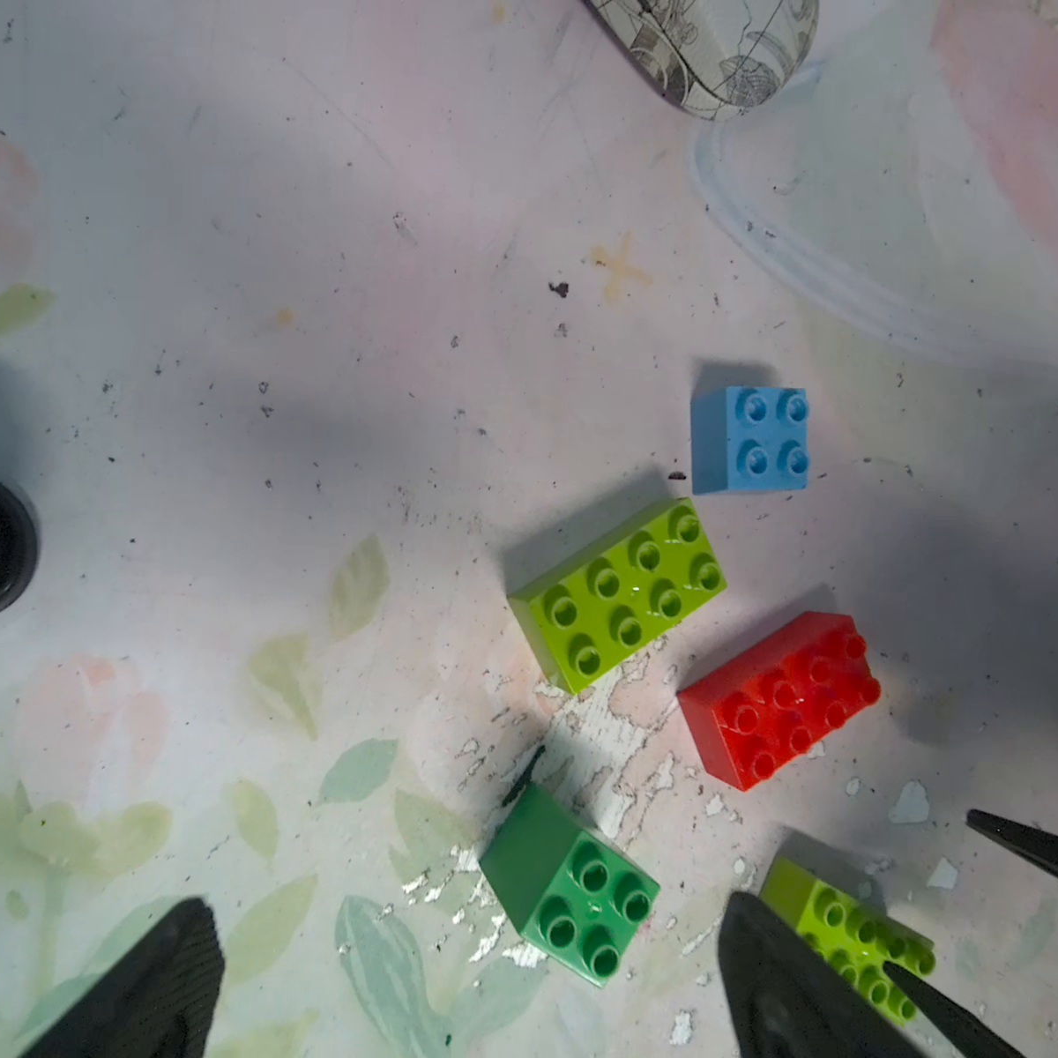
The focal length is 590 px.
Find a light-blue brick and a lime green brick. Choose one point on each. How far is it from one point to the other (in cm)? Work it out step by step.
Light-blue brick: pixel (745, 424), depth ≈ 19.5 cm
Lime green brick: pixel (592, 611), depth ≈ 18.4 cm
Offset across the image ≈ 7.7 cm
Depth offset = 19.5 - 18.4 = 1.1 cm
Total distance = √(offset across the image² + depth offset²) = √(7.7² + 1.1²) = 7.8 cm
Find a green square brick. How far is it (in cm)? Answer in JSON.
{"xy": [575, 894], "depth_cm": 16.4}
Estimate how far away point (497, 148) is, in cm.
19.2
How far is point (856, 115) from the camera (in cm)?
22.7
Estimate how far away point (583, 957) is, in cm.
16.3
